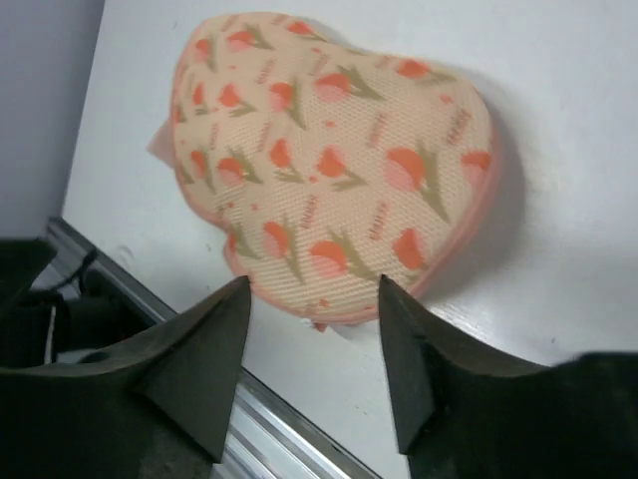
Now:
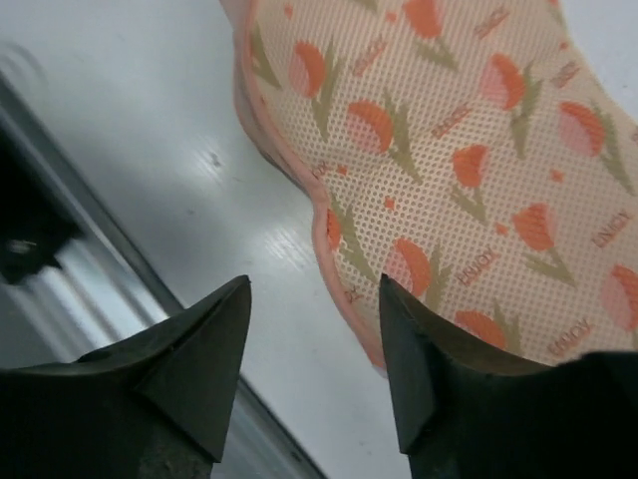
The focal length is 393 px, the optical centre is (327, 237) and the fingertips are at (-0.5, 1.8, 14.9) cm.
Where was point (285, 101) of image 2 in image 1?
[197, 187]
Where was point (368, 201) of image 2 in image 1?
[246, 213]
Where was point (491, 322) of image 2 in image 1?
[331, 243]
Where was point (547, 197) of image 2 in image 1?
[331, 141]
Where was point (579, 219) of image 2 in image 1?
[355, 140]
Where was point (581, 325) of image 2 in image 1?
[381, 207]
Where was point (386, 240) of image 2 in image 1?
[259, 230]
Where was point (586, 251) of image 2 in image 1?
[367, 157]
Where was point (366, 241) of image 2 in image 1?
[250, 237]
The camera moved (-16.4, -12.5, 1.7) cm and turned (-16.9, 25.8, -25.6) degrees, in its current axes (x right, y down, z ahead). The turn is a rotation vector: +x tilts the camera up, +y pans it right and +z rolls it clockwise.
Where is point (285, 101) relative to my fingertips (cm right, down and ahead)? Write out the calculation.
In image 1: (197, 187)
Lens distortion: small
Without the rotation = (197, 187) rotated by (16.9, -25.8, 25.6) degrees = (5, -105)
Parallax in x = 5 − 285 = -280 px
Pixels from centre = 5 − 327 = -322 px
Depth = (focal length × move right − pixels from centre × move ahead) / parallax = (393 × (-16.4) − (-322) × 1.7) / (-280) = (-6445.2 − (-547.4)) / (-280) = -5897.8 / (-280) = 21.1 cm
Right of the camera = (x − centre x) × depth / focal length = (285 − 327) × 21.1 / 393 = -2.3 cm
Down from the camera = (y − centre y) × depth / focal length = (101 − 237) × 21.1 / 393 = -7.3 cm
Offset = (right, down, depth) − fingertips = (-2.3, -7.3, 21.1) − (-0.5, 1.8, 14.9) = (-1.8, -9.1, 6.2) cm
Is that point where the fingertips would close? no
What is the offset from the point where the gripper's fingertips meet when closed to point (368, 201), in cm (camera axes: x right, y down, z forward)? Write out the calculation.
In image 1: (246, 213)
Lens distortion: small
Without the rotation = (246, 213) rotated by (16.9, -25.8, 25.6) degrees = (72, -20)
Parallax in x = 72 − 368 = -296 px
Pixels from centre = 72 − 327 = -255 px
Depth = (focal length × move right − pixels from centre × move ahead) / parallax = (393 × (-16.4) − (-255) × 1.7) / (-296) = (-6445.2 − (-433.5)) / (-296) = -6011.7 / (-296) = 20.3 cm
Right of the camera = (x − centre x) × depth / focal length = (368 − 327) × 20.3 / 393 = 2.1 cm
Down from the camera = (y − centre y) × depth / focal length = (201 − 237) × 20.3 / 393 = -1.9 cm
Offset = (right, down, depth) − fingertips = (2.1, -1.9, 20.3) − (-0.5, 1.8, 14.9) = (2.6, -3.7, 5.4) cm
Is that point where the fingertips would close? no
